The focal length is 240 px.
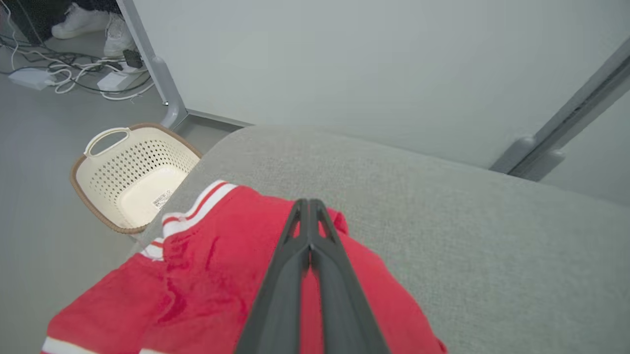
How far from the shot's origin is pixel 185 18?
1.765 ft

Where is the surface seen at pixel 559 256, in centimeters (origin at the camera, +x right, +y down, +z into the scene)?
(22.9, 6.4, 21.3)

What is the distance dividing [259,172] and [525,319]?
26.1 centimetres

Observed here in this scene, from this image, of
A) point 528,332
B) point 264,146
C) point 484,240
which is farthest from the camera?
point 264,146

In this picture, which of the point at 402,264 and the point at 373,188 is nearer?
the point at 402,264

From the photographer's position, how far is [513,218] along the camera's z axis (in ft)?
0.771

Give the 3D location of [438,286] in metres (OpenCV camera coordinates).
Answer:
(0.099, 0.079, 0.190)

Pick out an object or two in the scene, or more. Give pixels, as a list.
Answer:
- cream basket (133, 177)

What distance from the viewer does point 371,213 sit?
22.5 centimetres

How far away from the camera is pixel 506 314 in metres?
0.180

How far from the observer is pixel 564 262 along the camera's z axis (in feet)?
0.687

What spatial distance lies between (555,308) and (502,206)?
9.9 cm

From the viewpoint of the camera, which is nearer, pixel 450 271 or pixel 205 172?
pixel 450 271

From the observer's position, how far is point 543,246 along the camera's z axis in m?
0.217

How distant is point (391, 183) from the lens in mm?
249

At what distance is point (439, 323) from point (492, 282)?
0.206 ft

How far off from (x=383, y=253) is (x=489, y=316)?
9.2 centimetres

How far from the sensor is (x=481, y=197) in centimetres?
24.8
